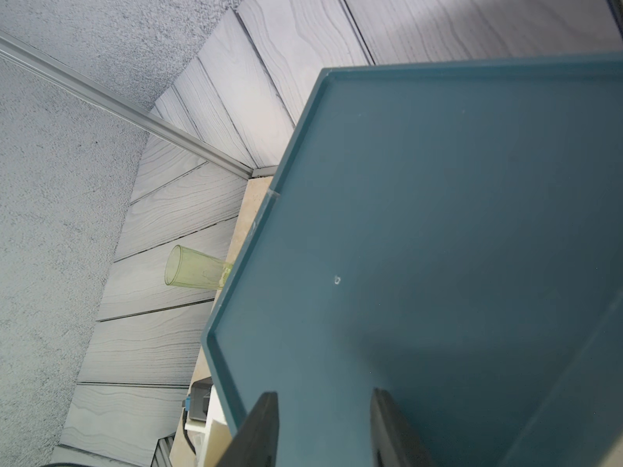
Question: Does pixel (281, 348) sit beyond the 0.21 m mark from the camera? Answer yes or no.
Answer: No.

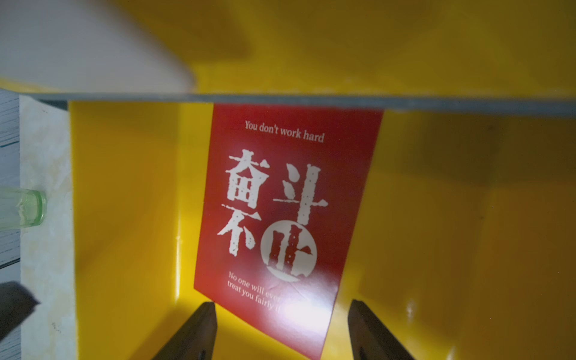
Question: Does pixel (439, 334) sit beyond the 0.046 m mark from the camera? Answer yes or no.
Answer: Yes.

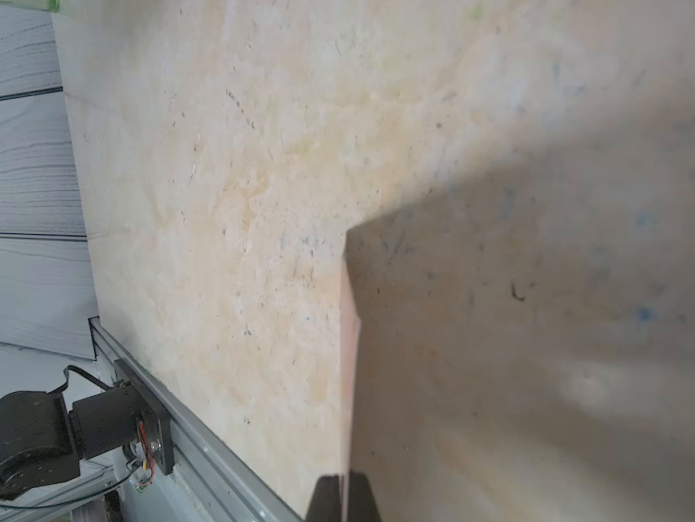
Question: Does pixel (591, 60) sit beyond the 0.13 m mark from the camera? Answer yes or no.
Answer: No.

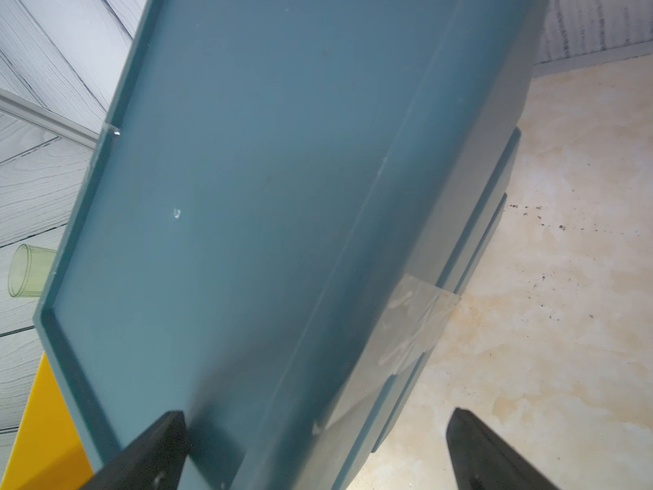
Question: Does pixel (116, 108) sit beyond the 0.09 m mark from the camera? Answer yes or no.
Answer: Yes.

